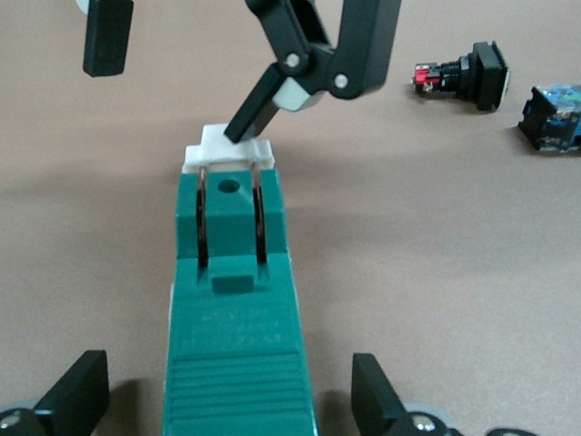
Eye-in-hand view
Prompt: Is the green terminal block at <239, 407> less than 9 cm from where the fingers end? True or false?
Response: True

